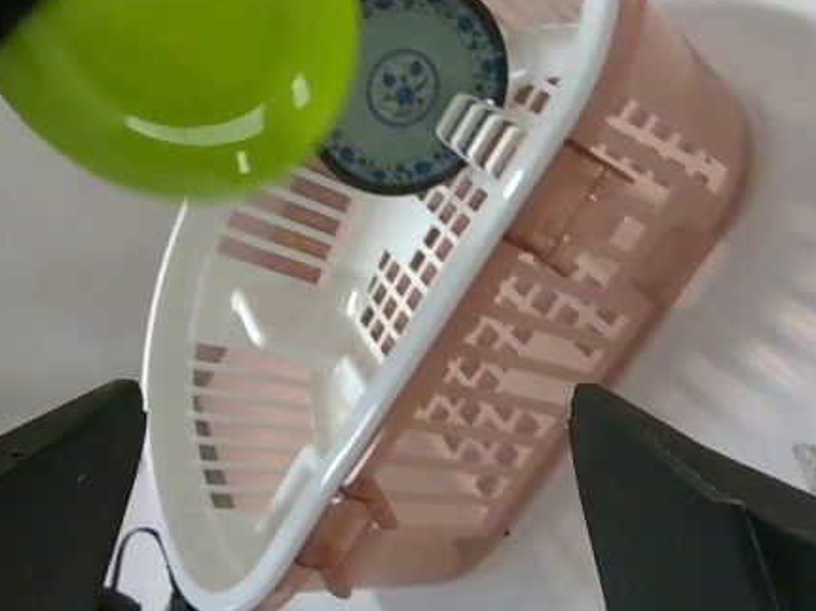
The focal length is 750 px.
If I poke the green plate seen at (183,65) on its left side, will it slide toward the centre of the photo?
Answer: yes
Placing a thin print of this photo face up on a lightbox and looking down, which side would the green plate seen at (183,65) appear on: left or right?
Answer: left
